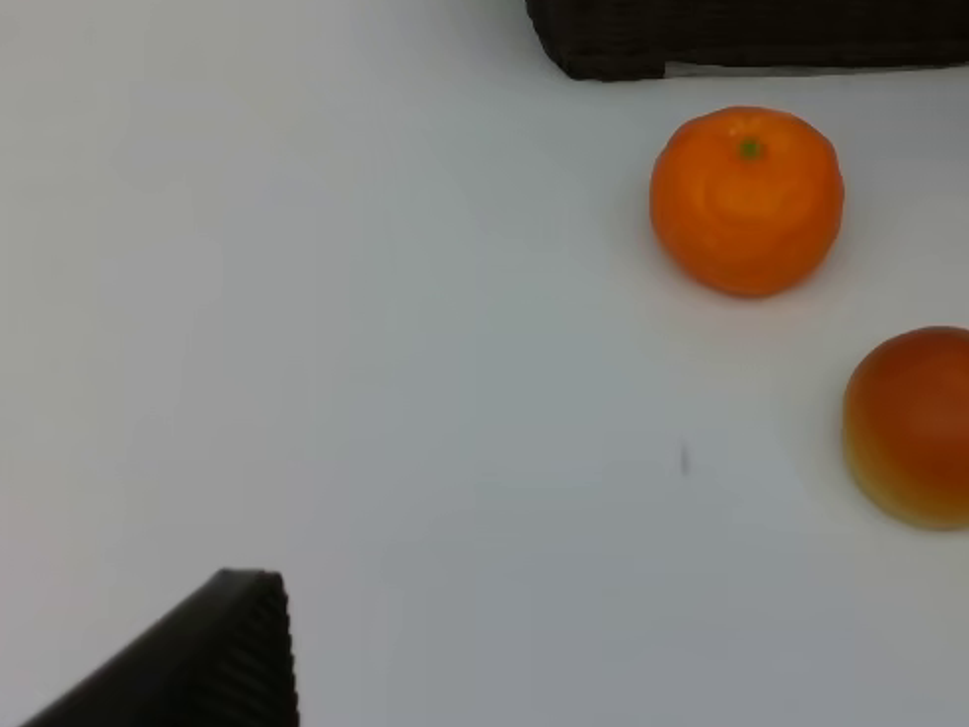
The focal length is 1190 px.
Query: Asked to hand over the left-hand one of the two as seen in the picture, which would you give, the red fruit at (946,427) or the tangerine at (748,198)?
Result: the tangerine
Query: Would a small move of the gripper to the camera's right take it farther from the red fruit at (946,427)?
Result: no
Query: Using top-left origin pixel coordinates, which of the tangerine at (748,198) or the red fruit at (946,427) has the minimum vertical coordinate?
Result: the tangerine
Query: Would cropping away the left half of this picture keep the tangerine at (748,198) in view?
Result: yes
